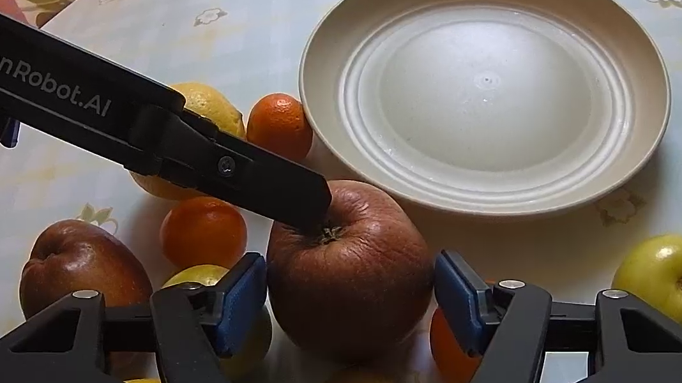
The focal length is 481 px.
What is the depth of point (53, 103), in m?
0.10
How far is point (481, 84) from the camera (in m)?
0.26
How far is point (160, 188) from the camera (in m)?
0.22
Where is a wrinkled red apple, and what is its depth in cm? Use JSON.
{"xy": [351, 275], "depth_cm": 12.9}
